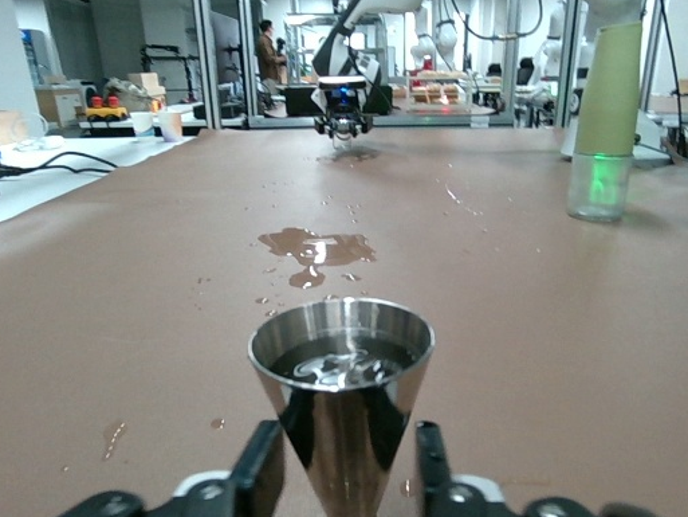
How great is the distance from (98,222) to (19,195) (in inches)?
12.72

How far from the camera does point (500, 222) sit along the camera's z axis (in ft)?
2.155

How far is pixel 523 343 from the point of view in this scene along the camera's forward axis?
1.192 feet

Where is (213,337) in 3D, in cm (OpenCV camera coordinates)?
(-9.5, 5.8, 38.8)

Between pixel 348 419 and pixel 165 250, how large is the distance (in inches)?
20.33

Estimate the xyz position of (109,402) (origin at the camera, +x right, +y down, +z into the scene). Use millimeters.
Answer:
(-139, 85, 315)

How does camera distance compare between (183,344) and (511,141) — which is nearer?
(183,344)

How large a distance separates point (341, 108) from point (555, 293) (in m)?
0.840

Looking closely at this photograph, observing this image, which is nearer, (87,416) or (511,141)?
(87,416)

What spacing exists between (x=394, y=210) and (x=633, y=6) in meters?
0.671

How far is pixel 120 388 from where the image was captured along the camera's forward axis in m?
0.329

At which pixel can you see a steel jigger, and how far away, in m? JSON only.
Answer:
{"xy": [342, 406], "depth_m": 0.109}

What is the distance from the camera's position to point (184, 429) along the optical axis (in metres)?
0.288

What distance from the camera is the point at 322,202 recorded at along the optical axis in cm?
78.6

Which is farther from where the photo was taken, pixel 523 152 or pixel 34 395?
pixel 523 152

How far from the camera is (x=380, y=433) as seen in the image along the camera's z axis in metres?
0.116

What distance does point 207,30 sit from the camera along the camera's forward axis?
1658 millimetres

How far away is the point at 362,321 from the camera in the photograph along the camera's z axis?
0.452 ft
